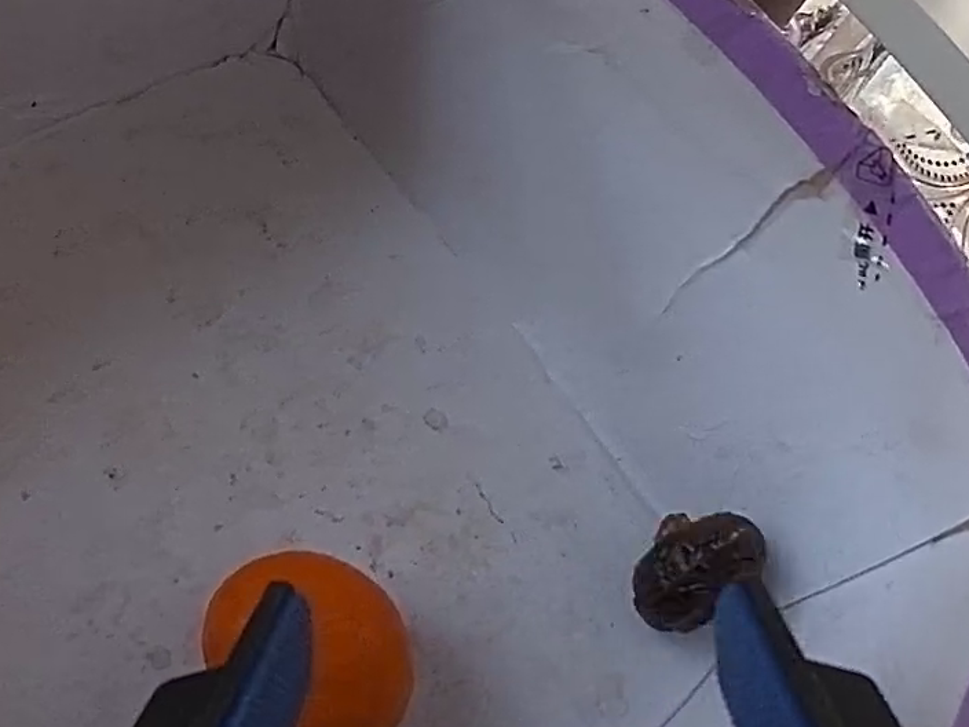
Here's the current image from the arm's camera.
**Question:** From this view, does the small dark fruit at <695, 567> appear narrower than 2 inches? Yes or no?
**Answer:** Yes.

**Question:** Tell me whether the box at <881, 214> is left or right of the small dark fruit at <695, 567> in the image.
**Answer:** Right.

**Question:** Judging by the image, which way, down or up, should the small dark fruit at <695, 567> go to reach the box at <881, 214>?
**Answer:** Up.

